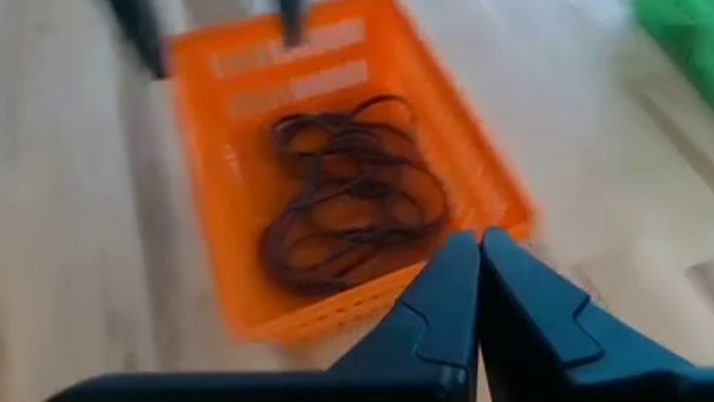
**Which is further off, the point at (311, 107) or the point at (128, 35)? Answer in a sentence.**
The point at (311, 107), it's more distant.

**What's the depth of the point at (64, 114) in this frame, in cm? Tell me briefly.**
Roughly 31.8 cm.

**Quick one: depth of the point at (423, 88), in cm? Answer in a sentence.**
It's 25.8 cm away.

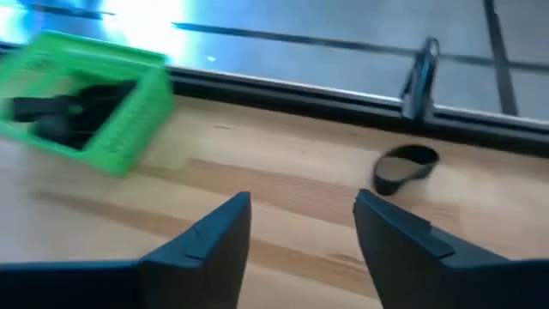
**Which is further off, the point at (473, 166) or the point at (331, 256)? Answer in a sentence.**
The point at (473, 166), it's more distant.

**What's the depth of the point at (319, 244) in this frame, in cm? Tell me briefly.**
Roughly 20.4 cm.

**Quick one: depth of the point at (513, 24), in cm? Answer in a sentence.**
It's 127.7 cm away.

